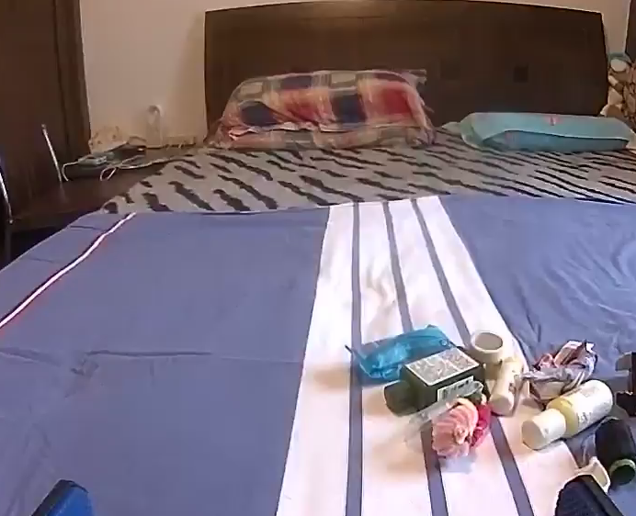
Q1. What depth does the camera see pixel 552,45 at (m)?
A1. 1.83 meters.

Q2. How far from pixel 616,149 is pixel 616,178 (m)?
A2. 0.40 meters.

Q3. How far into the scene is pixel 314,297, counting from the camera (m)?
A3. 0.64 meters.

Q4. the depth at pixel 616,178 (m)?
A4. 1.26 meters.

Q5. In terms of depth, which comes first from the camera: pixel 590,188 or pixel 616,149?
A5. Pixel 590,188.

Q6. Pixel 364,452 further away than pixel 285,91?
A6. Nope.

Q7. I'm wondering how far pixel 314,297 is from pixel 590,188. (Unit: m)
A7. 0.84 meters.

